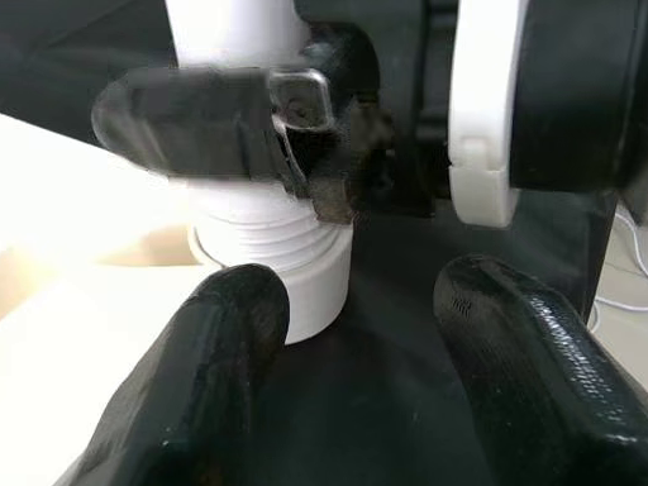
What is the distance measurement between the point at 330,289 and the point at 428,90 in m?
0.093

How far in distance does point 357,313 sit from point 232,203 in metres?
0.073

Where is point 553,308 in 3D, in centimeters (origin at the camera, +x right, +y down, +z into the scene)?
(3.1, 0.9, 7.0)

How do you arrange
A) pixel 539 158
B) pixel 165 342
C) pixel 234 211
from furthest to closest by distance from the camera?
pixel 234 211, pixel 539 158, pixel 165 342

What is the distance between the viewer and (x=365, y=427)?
6.14 inches

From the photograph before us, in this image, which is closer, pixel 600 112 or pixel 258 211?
pixel 600 112

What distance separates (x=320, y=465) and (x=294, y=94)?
0.357 feet

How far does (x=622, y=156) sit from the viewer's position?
0.290 ft

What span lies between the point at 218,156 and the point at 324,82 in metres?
0.031

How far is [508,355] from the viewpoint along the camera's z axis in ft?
0.229

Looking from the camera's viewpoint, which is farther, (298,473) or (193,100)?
(298,473)

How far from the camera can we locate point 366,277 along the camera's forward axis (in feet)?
0.661

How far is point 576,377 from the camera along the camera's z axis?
6.1 centimetres

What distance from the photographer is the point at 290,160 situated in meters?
0.101

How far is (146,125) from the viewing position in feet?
0.356

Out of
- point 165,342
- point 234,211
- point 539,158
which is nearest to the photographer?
point 165,342

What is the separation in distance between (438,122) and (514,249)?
141 millimetres

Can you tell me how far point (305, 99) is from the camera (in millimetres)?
91

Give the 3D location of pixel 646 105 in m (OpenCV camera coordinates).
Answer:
(0.053, -0.022, 0.084)

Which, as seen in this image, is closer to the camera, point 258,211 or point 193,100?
point 193,100

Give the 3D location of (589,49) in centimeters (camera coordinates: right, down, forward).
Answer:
(4.3, -3.1, 8.3)

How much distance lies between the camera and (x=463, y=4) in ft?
0.277
